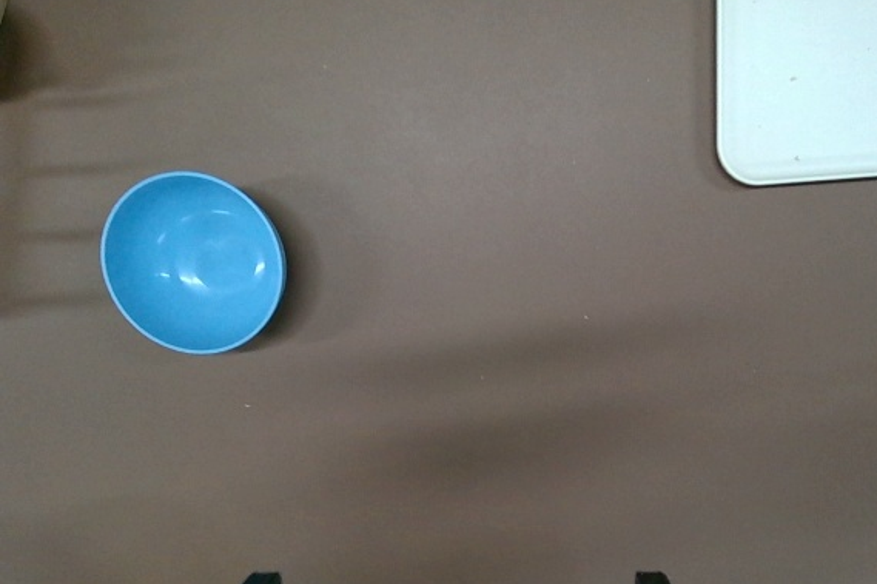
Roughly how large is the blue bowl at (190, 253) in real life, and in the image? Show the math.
Real size ≈ 13.1 cm
Edges: (131, 322), (252, 201)
Apparent size = sqrt((252 - 131)^2 + (322 - 201)^2) = 171 px
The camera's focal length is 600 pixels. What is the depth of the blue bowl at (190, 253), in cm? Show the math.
Depth = focal length * real size / apparent size = 600 * 13.1 / 171 = 46.0 cm
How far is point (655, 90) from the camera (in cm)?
46.5
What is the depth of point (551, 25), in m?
0.455
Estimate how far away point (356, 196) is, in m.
0.480
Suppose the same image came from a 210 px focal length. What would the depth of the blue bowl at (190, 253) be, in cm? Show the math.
Depth = focal length * real size / apparent size = 210 * 13.1 / 171 = 16.1 cm
